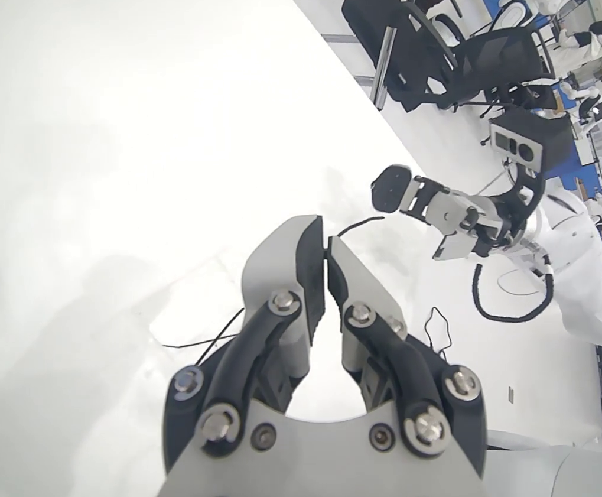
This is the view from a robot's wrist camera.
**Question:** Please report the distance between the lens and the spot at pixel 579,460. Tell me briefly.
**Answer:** Along the camera's viewing axis, the spot at pixel 579,460 is 368 mm out.

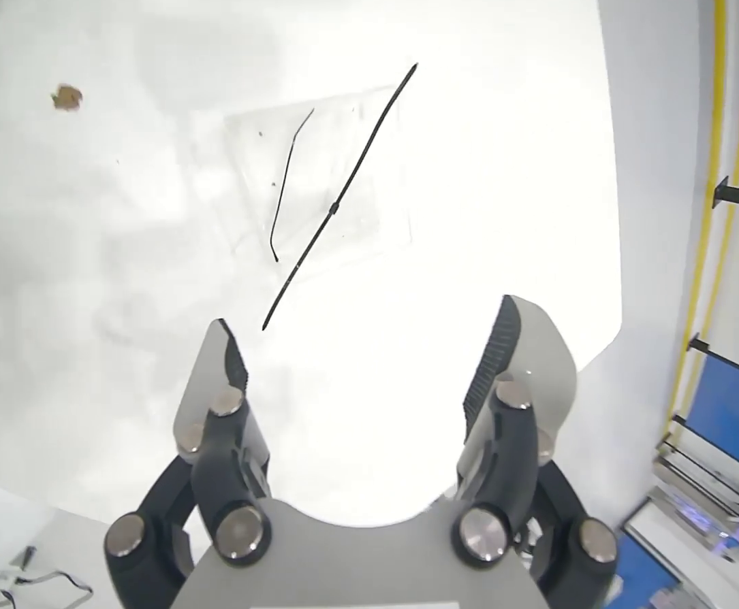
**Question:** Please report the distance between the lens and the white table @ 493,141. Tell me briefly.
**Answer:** Along the camera's viewing axis, the white table @ 493,141 is 256 mm out.

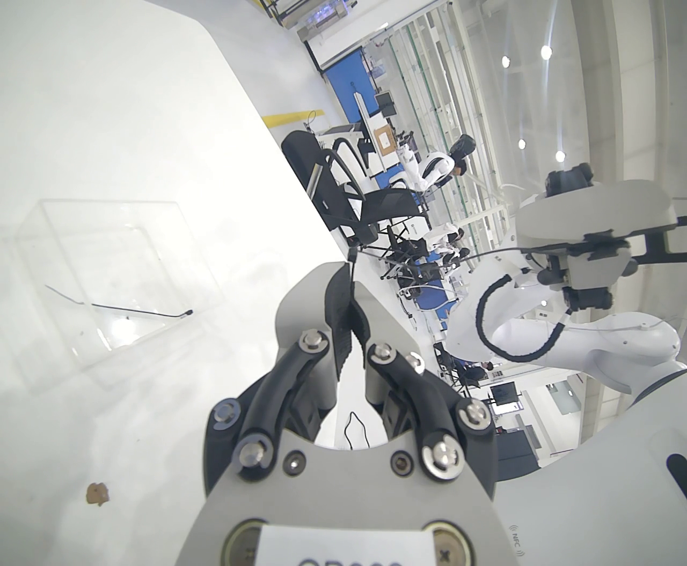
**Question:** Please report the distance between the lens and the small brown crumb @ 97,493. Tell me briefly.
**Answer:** Along the camera's viewing axis, the small brown crumb @ 97,493 is 130 mm out.

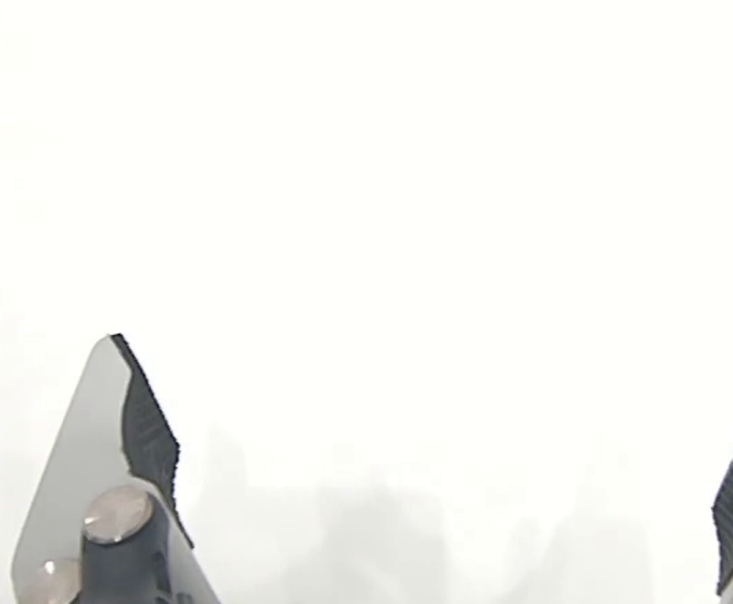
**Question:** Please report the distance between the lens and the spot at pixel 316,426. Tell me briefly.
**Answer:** Along the camera's viewing axis, the spot at pixel 316,426 is 200 mm out.

